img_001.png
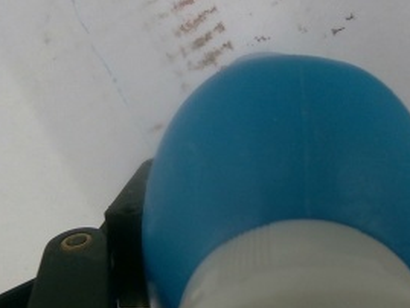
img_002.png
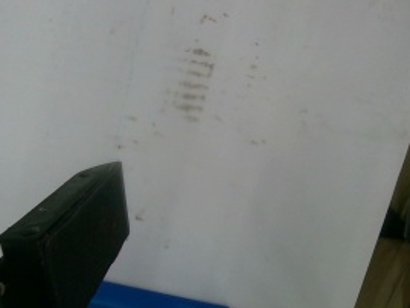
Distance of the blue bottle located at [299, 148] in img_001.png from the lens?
Around 7.0 cm.
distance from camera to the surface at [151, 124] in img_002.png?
About 33.7 cm.
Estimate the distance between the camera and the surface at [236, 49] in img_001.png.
Maybe 19.7 cm.
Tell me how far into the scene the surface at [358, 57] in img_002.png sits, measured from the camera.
Looks like 32.5 cm.
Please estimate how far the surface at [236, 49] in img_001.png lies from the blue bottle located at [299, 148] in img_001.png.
Close to 14.0 cm.
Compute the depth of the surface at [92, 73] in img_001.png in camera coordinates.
It's 20.9 cm away.
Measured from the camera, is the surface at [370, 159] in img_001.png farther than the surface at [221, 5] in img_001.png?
nope
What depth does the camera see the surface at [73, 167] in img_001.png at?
22.8 cm from the camera.
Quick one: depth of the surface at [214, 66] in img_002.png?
Looks like 32.8 cm.
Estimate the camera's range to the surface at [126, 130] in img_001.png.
21.7 cm from the camera.
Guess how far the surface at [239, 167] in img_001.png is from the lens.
The depth is 7.1 cm.
